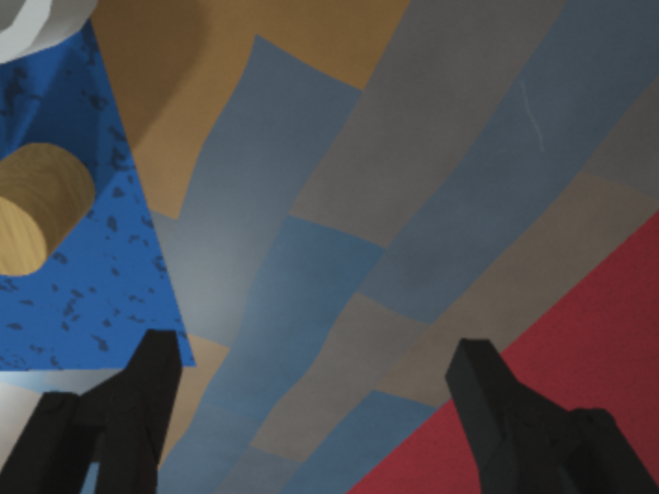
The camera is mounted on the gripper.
Camera-to-cylinder located at (19,208) range? Measure in meters. 0.147 m
Camera-to-point at (240,201) range? Measure in meters. 0.208 m
Camera-to-point at (414,214) range? Measure in meters. 0.219 m
Camera-to-point at (10,374) range? Measure in meters. 0.271 m
Camera-to-point at (275,114) range? Measure in meters. 0.185 m
